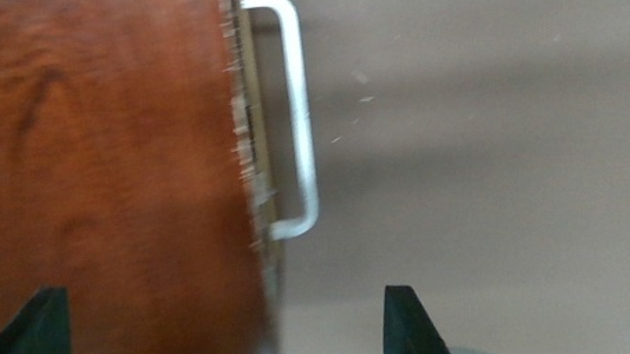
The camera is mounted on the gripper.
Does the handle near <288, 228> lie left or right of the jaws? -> right
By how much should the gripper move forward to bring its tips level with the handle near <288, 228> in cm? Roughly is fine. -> approx. 20 cm
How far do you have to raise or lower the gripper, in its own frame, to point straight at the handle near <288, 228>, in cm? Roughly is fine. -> down by 4 cm
